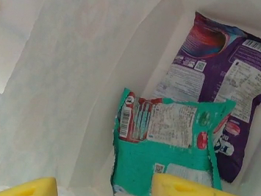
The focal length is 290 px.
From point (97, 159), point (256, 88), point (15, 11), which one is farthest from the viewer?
point (97, 159)

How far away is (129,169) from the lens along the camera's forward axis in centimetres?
34.9

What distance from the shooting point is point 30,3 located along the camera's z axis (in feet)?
0.669

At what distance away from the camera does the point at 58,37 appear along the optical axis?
244 millimetres

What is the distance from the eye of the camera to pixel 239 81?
32.3 cm

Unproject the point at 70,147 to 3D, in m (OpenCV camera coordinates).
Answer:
(-0.066, 0.053, 0.311)

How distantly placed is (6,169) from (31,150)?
0.030 metres

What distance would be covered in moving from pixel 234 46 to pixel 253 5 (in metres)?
0.049

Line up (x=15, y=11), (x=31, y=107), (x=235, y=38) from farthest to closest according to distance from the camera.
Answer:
(x=235, y=38) → (x=31, y=107) → (x=15, y=11)

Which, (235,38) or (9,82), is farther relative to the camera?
(235,38)

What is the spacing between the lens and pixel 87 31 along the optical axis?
27.7 cm

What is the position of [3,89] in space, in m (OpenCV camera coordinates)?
(-0.094, -0.006, 0.205)

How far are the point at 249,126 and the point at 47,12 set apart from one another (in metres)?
0.247

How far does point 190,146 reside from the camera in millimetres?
320

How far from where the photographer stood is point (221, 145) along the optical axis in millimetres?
329

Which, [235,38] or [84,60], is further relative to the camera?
[235,38]

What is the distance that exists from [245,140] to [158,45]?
0.161 metres

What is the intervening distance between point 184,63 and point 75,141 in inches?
6.51

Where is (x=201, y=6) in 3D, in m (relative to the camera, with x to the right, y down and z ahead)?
(0.091, -0.117, 0.372)

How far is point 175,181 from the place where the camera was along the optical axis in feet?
0.284

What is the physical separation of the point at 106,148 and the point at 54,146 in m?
0.112

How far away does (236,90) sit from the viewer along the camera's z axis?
1.064 feet

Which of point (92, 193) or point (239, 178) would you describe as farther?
point (92, 193)
